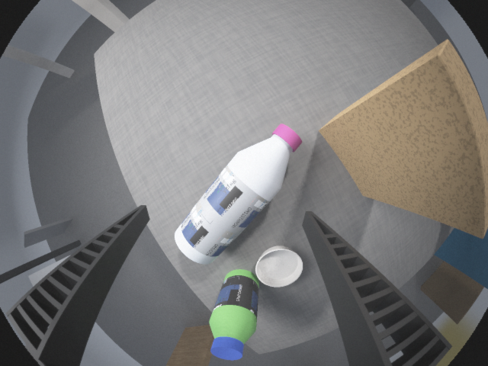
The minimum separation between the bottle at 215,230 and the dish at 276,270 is 4.3 cm.
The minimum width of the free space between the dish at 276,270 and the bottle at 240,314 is 0.8 cm.
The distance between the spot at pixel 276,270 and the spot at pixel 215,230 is 11.6 cm.
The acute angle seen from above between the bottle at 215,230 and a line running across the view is 50 degrees.
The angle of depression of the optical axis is 82 degrees.
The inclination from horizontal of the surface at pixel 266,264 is 0 degrees.
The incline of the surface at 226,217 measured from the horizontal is 10 degrees.
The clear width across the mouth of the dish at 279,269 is 5.9 cm.
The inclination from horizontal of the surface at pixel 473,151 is 89 degrees.
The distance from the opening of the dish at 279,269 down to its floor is 1.3 cm.
